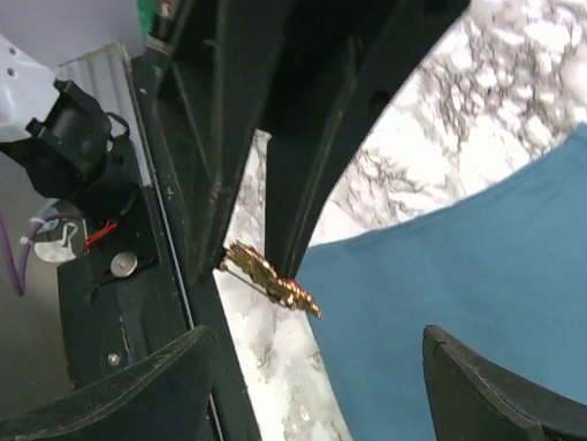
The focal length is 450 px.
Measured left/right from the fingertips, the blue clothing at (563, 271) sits 0.210 m to the right.
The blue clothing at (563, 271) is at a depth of 0.398 m.
